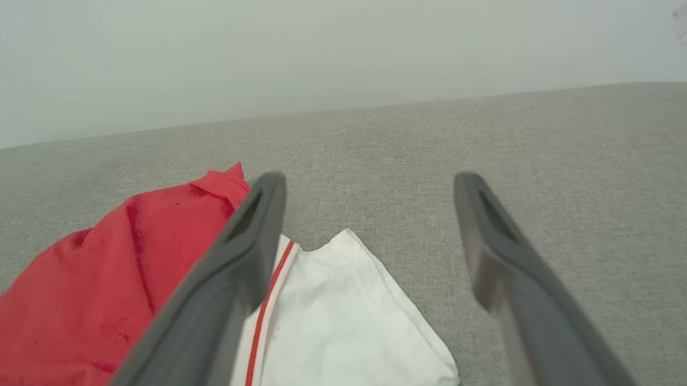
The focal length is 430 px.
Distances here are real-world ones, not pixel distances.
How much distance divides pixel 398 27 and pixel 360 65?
8.5cm

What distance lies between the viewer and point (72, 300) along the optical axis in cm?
27.0

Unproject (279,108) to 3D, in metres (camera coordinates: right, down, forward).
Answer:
(-0.112, -0.148, 0.736)

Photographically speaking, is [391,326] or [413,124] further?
[413,124]

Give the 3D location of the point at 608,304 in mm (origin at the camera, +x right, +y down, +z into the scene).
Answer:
(161, 68, 253)

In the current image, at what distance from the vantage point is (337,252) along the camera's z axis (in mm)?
310

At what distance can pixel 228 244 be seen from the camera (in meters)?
0.086

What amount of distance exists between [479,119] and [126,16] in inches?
22.88

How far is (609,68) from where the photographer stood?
24.09 inches

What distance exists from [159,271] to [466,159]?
0.265 m

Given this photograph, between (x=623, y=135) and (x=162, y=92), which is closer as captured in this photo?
(x=623, y=135)

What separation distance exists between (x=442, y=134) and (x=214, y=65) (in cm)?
44.9

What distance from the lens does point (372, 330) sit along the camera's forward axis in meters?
0.265

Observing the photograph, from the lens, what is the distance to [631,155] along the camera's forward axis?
352 mm

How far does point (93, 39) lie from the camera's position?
704 mm

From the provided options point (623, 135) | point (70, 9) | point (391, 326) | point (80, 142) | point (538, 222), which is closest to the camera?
point (391, 326)

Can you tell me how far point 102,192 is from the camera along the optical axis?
44.8 cm

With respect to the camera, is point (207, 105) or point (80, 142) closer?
point (80, 142)

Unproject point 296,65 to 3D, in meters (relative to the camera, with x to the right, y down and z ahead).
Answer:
(-0.076, -0.209, 0.681)

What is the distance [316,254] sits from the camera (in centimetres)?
31.6

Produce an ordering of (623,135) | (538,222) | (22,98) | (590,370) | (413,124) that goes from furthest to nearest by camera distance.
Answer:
(22,98) → (413,124) → (623,135) → (538,222) → (590,370)

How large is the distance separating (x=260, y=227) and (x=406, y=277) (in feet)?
0.714

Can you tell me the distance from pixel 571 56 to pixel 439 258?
19.26 inches
